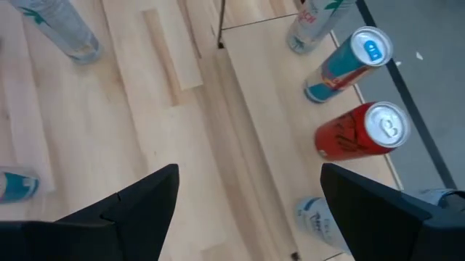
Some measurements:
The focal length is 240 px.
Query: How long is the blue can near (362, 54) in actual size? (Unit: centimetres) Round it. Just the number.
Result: 13
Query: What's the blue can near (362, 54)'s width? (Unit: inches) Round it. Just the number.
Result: 2
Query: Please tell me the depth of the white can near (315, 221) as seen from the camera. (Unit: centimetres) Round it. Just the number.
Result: 29
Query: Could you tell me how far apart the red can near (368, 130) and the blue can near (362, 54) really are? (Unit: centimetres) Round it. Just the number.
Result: 9
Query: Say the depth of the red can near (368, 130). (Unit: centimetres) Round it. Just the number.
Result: 26
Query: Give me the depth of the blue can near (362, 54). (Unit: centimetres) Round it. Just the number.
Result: 27
